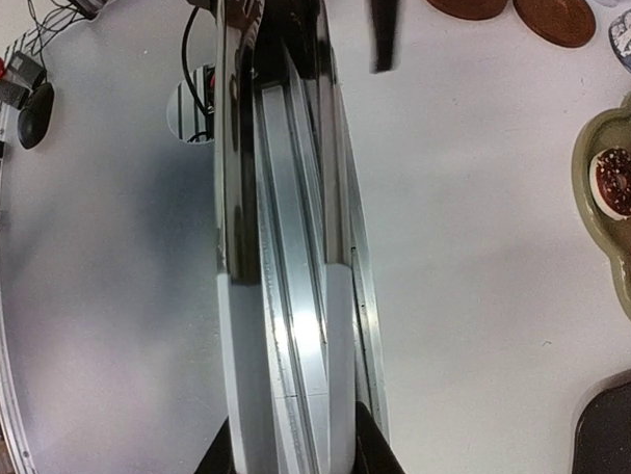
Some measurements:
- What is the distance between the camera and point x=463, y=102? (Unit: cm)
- 31.6 cm
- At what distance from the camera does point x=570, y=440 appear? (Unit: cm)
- 25.8 cm
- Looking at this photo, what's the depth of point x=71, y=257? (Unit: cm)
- 37.5 cm
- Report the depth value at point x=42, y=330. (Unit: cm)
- 37.7 cm
